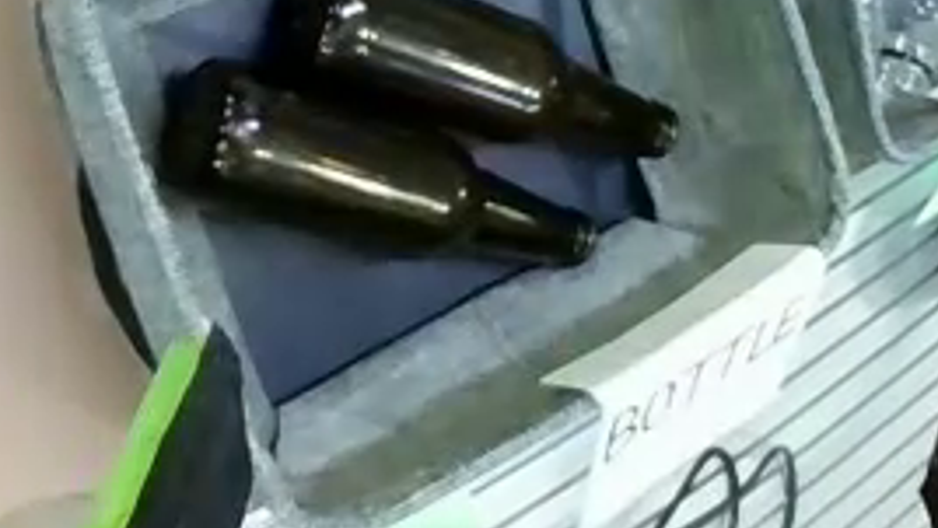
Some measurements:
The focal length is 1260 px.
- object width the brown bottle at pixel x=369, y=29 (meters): 0.051
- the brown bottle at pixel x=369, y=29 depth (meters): 0.483
